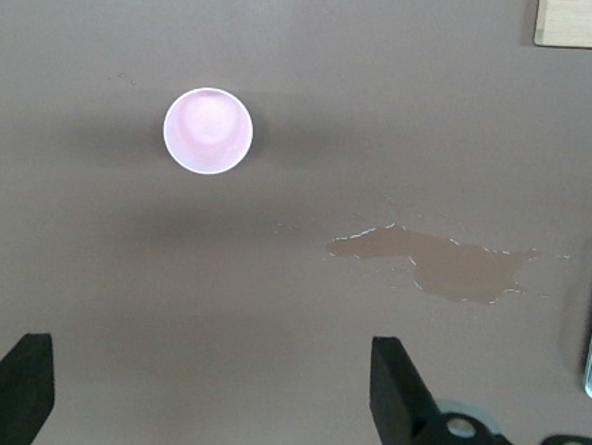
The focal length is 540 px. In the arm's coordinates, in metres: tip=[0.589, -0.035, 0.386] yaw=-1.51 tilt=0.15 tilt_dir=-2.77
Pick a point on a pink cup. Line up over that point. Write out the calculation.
Pink cup: pixel (209, 128)
Where the gripper would land: (220, 119)
Offset right in the picture: about -0.012 m
Offset up in the picture: about -0.009 m
Picture right, in the arm's axes = (cos(yaw), sin(yaw)) = (cos(-1.51), sin(-1.51)) = (0.061, -0.998)
Picture up, in the arm's axes = (-sin(yaw), cos(yaw)) = (0.998, 0.061)
Move = offset right * picture right + offset up * picture up = -0.012 * (0.061, -0.998) + (-0.009) * (0.998, 0.061) = (-0.010, 0.011) m
Goal = tip + move = (0.589, -0.035) + (-0.010, 0.011) = (0.579, -0.024) m
Length of the move = sqrt((-0.010)^2 + 0.011^2) = 0.015 m
Lined up before moving (within 0.02 m)? 0.015 < 0.02, so yes
